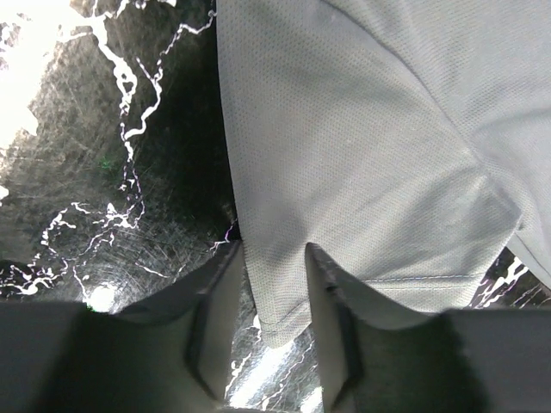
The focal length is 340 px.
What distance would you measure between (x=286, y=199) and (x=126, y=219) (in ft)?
0.216

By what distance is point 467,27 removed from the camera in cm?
13.6

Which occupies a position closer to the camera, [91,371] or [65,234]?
[91,371]

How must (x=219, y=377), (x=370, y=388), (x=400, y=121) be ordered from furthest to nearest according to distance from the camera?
(x=400, y=121) > (x=219, y=377) > (x=370, y=388)

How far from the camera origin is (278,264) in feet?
0.535

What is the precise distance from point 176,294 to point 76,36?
0.081 metres

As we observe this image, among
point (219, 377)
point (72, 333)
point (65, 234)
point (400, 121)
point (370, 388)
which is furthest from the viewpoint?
point (400, 121)

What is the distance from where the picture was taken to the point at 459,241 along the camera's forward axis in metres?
0.181

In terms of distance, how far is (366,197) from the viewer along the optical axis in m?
0.162

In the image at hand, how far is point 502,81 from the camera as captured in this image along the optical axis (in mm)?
155

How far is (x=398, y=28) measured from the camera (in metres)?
0.127

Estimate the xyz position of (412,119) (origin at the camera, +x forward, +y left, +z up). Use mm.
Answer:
(149, -61, 40)

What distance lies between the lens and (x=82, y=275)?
135 mm

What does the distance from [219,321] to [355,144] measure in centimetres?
9.2

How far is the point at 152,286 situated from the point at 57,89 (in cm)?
8.6

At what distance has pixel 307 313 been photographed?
0.185 m

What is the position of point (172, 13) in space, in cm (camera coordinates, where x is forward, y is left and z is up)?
(10.3, 3.2, 6.1)

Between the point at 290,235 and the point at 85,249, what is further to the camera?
the point at 290,235

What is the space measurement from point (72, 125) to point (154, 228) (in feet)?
0.156

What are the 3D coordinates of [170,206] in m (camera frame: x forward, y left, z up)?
(0.133, 0.042, 0.001)

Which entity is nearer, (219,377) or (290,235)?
(219,377)

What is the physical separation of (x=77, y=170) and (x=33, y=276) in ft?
0.161

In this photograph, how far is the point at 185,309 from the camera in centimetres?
7.6
